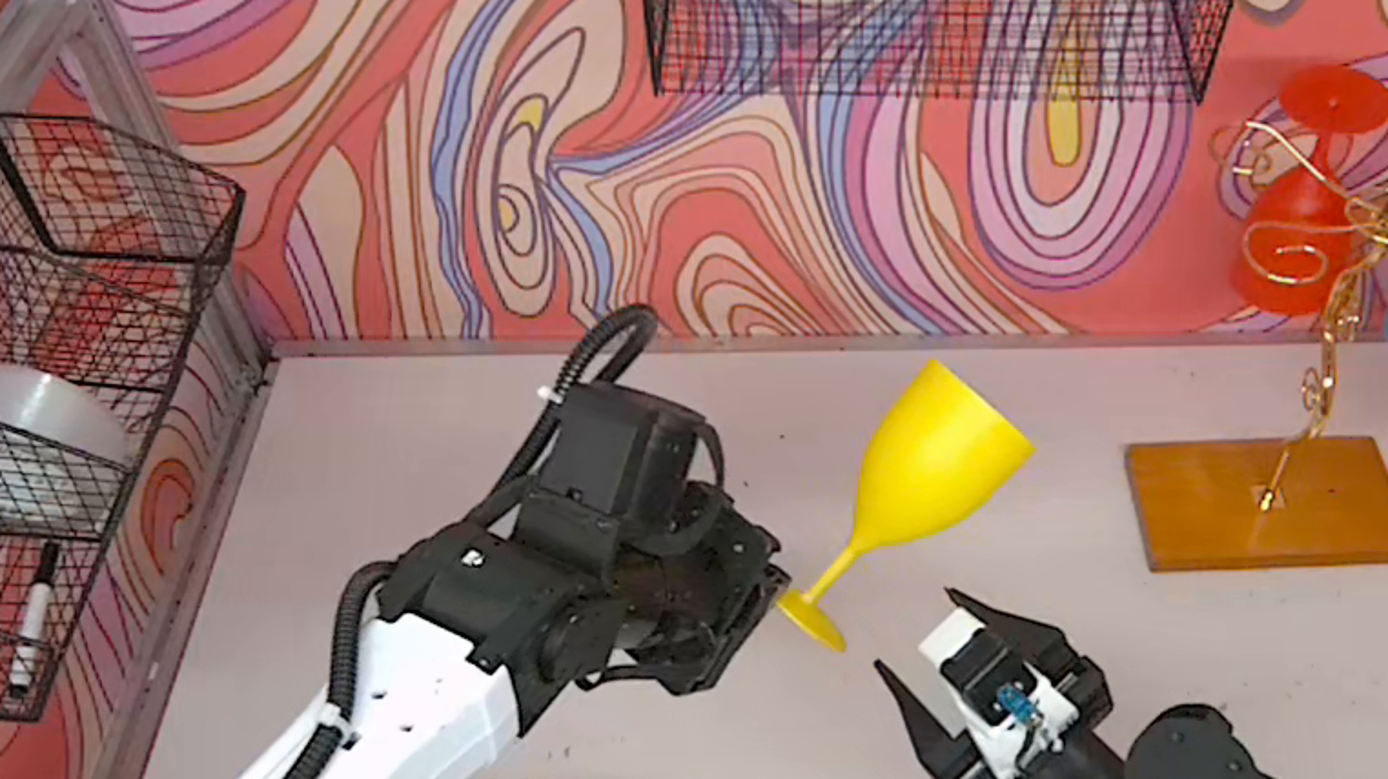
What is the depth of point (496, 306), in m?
1.242
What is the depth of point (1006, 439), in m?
0.759
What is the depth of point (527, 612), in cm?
53.9
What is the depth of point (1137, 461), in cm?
115.6
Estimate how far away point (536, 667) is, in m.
0.545
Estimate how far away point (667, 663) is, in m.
0.718
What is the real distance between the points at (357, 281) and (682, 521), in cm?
64.6
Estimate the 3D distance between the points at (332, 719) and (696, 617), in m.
0.231
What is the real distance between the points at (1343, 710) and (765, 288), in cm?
61.6
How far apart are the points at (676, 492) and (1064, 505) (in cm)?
55.1
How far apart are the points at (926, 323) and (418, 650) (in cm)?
82.0
